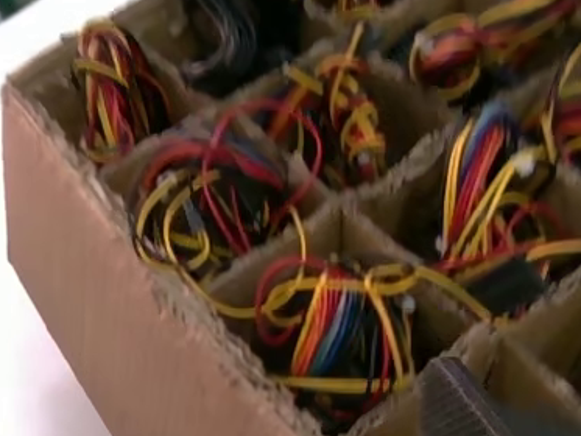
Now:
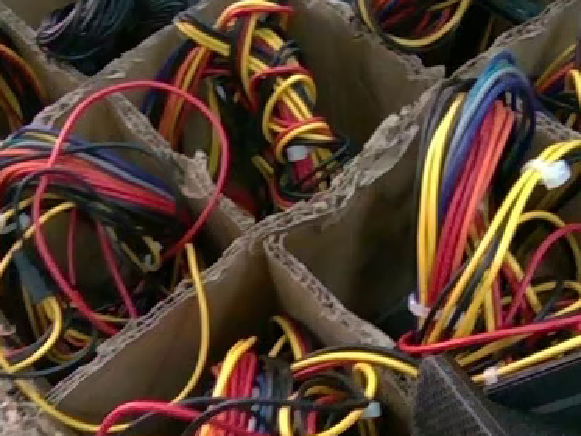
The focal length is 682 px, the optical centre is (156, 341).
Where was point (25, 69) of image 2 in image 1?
[161, 93]
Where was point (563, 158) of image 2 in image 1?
[531, 158]
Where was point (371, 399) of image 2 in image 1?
[410, 292]
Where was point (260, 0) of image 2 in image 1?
[349, 58]
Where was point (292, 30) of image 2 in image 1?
[362, 79]
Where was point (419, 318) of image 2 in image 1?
[442, 250]
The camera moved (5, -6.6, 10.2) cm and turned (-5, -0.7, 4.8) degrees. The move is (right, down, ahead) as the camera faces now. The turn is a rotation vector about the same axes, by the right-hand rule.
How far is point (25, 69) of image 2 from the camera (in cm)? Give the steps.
Same point in image 1: (161, 93)
Lens distortion: small
With the camera's turn undone = (161, 93) rotated by (5, 0.7, -4.8) degrees = (146, 23)
Disparity in x = 146 - 25 = 121 px
Pixels from centre = 146 - 156 = -10 px
Depth = (focal length × move right - pixels from centre × move ahead) / disparity = (682 × 5 - (-10) × 10.2) / 121 = (3410 - (-102)) / 121 = 3512 / 121 = 29.0 cm
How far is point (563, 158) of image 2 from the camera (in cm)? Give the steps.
Same point in image 1: (531, 158)
Lens distortion: small
With the camera's turn undone = (531, 158) rotated by (5, 0.7, -4.8) degrees = (534, 58)
Disparity in y = 58 - 158 = -100 px
Pixels from centre = 58 - 341 = -283 px
Depth = (focal length × move down - pixels from centre × move ahead) / disparity = (682 × (-6.6) - (-283) × 10.2) / (-100) = (-4501.2 - (-2886.6)) / (-100) = -1614.6 / (-100) = 16.1 cm
